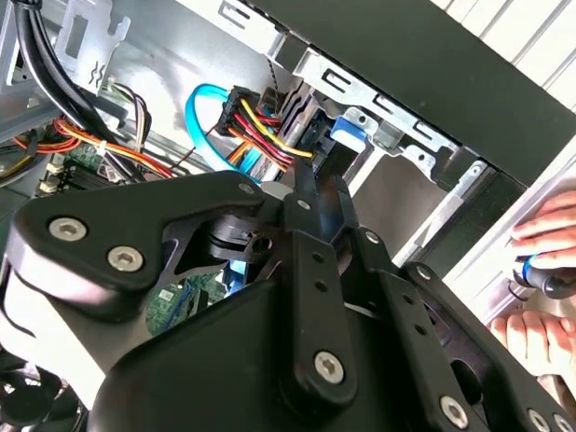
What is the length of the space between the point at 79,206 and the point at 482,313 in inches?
18.52

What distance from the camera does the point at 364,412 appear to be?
69 mm

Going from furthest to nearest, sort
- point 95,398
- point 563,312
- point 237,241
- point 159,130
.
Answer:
point 563,312 > point 159,130 > point 237,241 > point 95,398

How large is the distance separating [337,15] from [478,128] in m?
0.076

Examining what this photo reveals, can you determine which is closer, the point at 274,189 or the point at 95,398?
the point at 95,398

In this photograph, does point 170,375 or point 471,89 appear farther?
point 471,89

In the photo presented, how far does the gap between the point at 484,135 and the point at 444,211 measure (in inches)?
1.60

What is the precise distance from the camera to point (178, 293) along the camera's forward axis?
1.268 ft

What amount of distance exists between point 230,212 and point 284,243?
0.061ft

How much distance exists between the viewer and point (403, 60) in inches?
5.59

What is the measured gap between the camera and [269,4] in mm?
131

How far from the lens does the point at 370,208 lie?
292mm

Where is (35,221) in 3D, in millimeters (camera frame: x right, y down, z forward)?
(-47, 1, 69)

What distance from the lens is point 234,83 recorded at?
306 mm

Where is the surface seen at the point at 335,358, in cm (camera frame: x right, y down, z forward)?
(0.9, 2.6, 6.8)

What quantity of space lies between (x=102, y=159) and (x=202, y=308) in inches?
6.31

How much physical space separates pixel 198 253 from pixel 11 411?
0.329 metres

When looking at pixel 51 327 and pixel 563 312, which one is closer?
pixel 51 327

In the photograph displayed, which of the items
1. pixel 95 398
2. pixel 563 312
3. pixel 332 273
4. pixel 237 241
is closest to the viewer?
pixel 95 398

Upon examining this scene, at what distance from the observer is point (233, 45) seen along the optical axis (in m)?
0.292

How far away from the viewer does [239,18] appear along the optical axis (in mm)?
136

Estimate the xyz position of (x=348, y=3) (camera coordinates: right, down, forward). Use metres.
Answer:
(0.022, -0.077, 0.132)

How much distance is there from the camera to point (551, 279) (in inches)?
14.42
